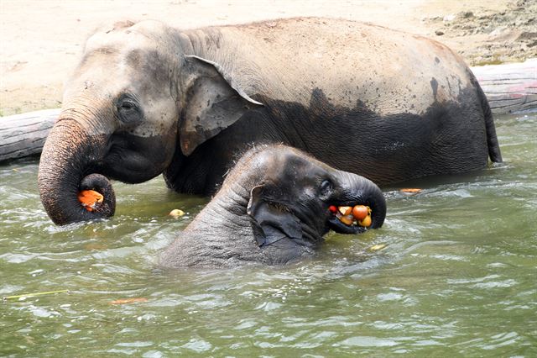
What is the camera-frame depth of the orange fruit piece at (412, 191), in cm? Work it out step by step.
Edges: (399, 190), (421, 190)
Actual span across the view ≈ 16.9 cm
Span in the image = 421 − 399 = 22 px
Focal length ≈ 2060 px
Distance = focal length × actual span / span in the image = 2060 × 16.9 / 22 = 1582.5 cm
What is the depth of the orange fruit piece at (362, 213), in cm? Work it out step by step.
Edges: (351, 212), (370, 212)
Actual span across the view ≈ 11.1 cm
Span in the image = 370 − 351 = 19 px
Distance = focal length × actual span / span in the image = 2060 × 11.1 / 19 = 1203.5 cm
